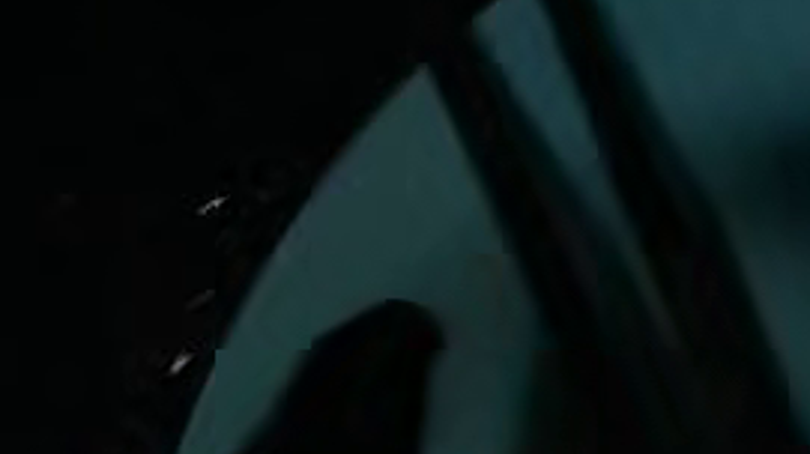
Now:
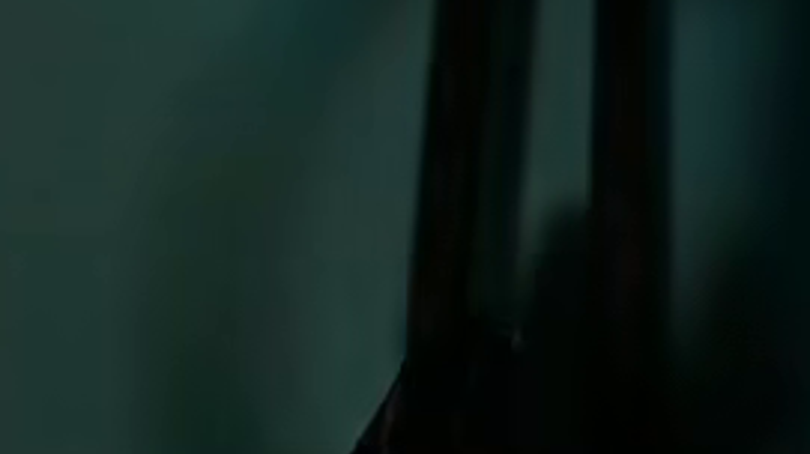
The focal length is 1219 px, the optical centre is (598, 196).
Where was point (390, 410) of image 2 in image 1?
on the gripper
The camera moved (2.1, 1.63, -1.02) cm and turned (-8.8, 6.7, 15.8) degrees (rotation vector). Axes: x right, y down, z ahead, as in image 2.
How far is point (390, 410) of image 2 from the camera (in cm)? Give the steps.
Match in image 1: it moves with the camera, so can't triangulate
Estimated depth ≈ 9.0 cm
